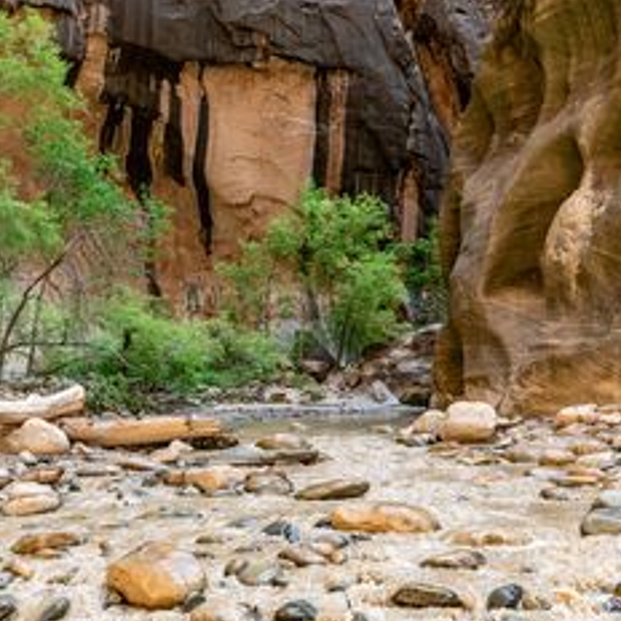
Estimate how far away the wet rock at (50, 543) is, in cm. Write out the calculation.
Opposite edges: (10, 547), (82, 539)
Physical span ≈ 34.8 cm
Apparent span = sqrt((82 - 10)^2 + (547 - 539)^2) = 72 px
Focal length ≈ 920 px
Distance from the camera = focal length * physical span / apparent span = 920 * 34.8 / 72 = 444.7 cm
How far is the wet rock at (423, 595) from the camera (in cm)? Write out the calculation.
Opposite edges: (389, 599), (466, 599)
Physical span ≈ 28.6 cm
Apparent span = 466 - 389 = 77 px
Distance from the camera = focal length * physical span / apparent span = 920 * 28.6 / 77 = 341.7 cm
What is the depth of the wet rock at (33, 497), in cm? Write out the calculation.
Opposite edges: (0, 505), (61, 504)
Physical span ≈ 36.7 cm
Apparent span = sqrt((61 - 0)^2 + (505 - 504)^2) = 61 px
Distance from the camera = focal length * physical span / apparent span = 920 * 36.7 / 61 = 553.5 cm
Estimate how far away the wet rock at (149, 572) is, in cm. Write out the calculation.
Opposite edges: (104, 578), (206, 578)
Physical span ≈ 40.2 cm
Apparent span = 206 - 104 = 102 px
Distance from the camera = focal length * physical span / apparent span = 920 * 40.2 / 102 = 362.6 cm
